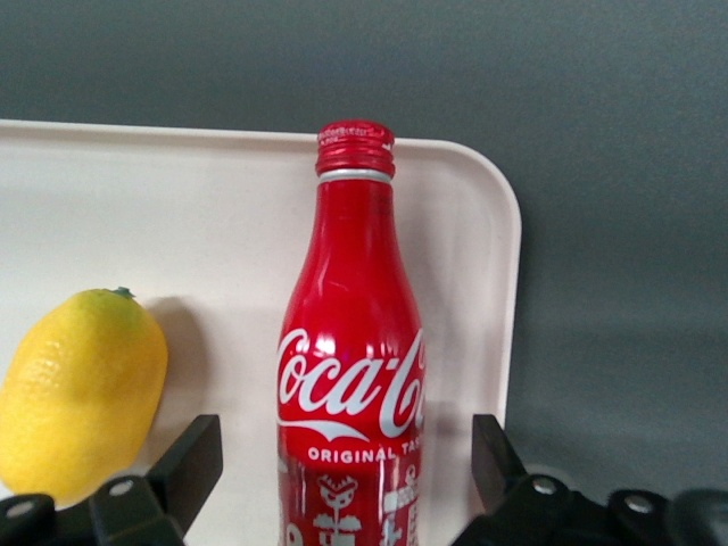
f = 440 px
depth of point (131, 167) roughly 206 mm
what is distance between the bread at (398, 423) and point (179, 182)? not in frame
Locate the bottle and estimate the distance from the camera (mm). (353, 329), 139 mm
I'd like the distance from the camera to point (656, 388). roughly 177 mm
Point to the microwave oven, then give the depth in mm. not in frame
